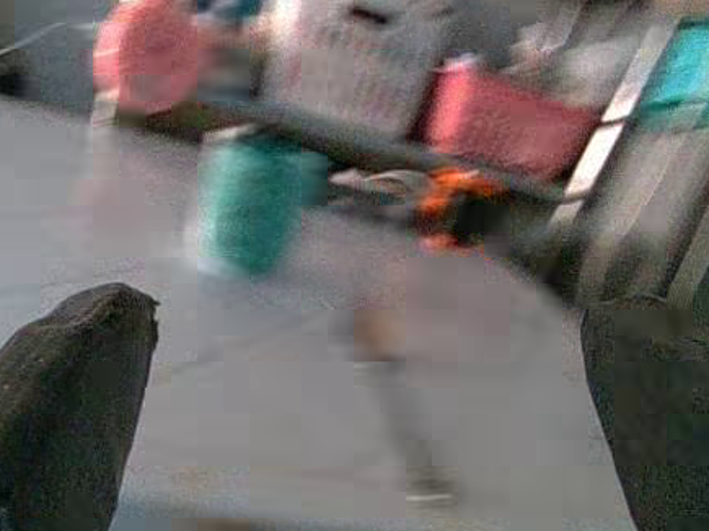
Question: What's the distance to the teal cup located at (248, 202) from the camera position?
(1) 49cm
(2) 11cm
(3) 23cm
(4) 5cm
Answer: (1)

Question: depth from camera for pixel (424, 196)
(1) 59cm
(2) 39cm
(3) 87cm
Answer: (3)

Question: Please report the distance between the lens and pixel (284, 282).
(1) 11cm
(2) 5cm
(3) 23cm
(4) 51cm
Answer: (4)

